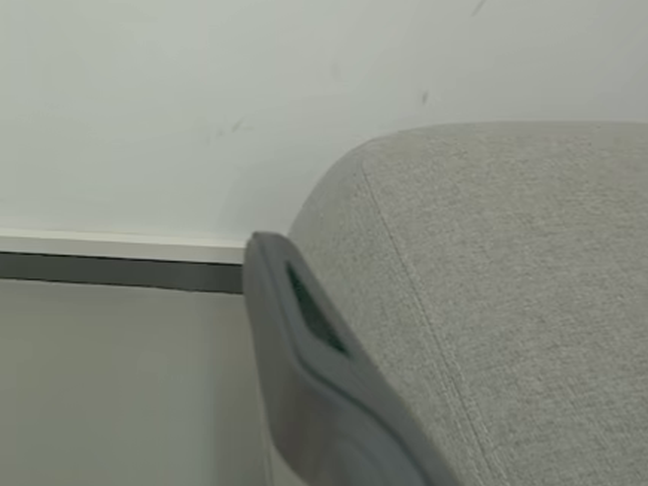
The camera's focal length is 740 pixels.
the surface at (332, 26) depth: 706 mm.
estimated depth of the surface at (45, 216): 777 mm.
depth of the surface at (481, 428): 314 mm.
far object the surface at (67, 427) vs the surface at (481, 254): The surface at (67, 427).
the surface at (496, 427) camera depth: 313 mm.
